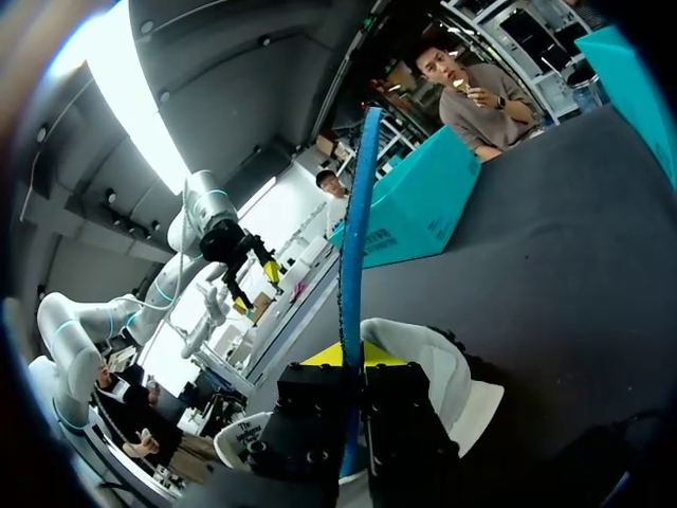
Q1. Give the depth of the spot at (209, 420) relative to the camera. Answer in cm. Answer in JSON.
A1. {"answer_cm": 108.0}

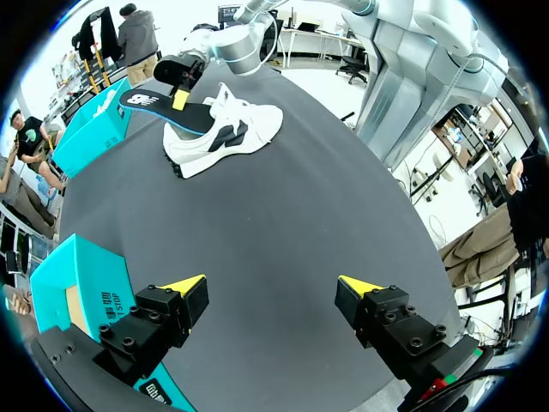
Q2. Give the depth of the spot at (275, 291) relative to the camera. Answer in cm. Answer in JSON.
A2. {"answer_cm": 27.3}

